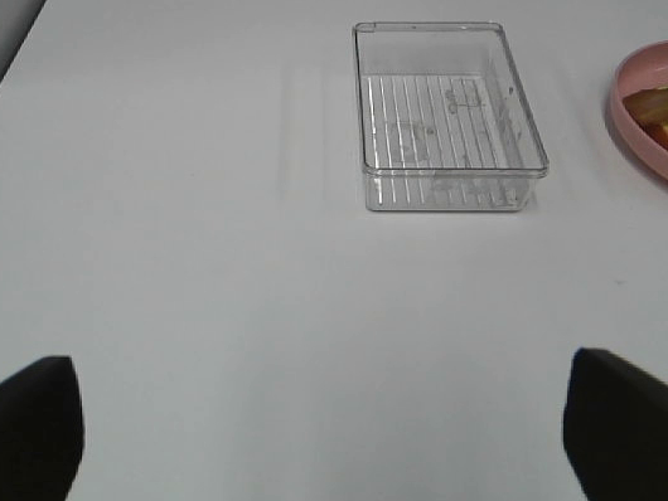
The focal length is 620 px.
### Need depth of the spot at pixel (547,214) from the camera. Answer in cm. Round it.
about 48 centimetres

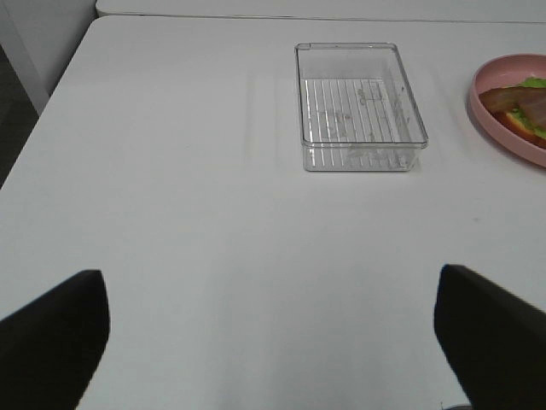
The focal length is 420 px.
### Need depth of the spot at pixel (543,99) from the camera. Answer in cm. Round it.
about 50 centimetres

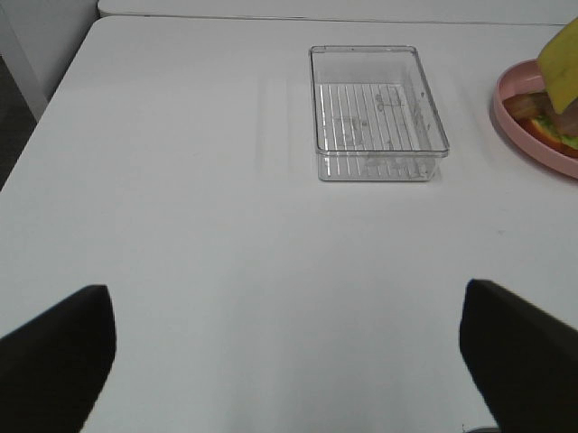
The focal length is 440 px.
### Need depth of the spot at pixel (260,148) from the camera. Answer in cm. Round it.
about 51 centimetres

